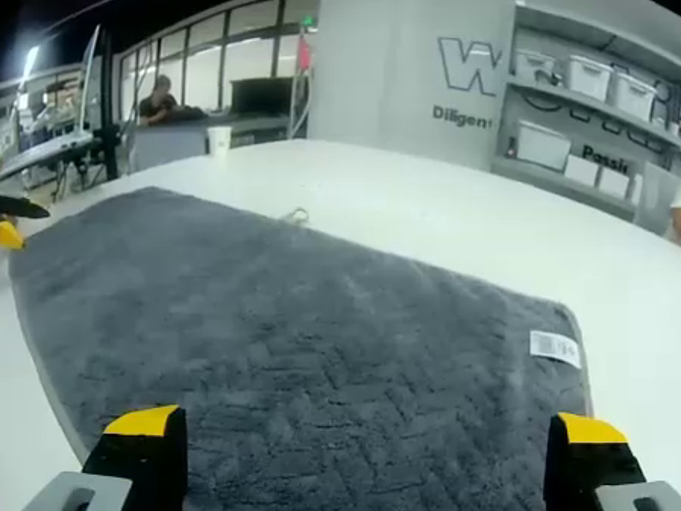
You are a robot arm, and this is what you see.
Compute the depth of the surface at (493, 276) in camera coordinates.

About 29.7 cm.

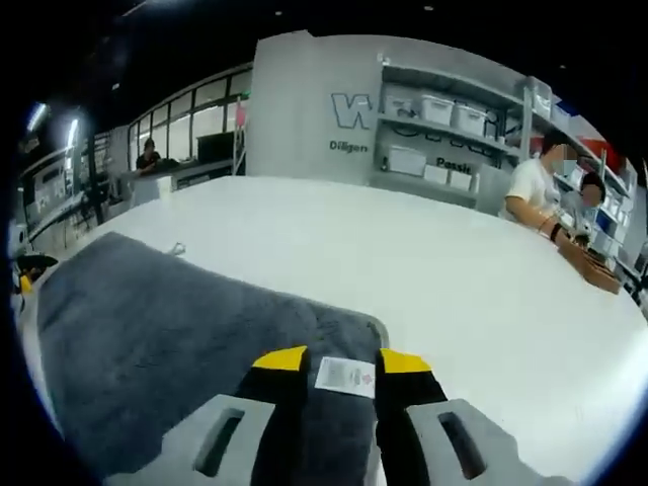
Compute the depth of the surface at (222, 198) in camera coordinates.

About 60.7 cm.

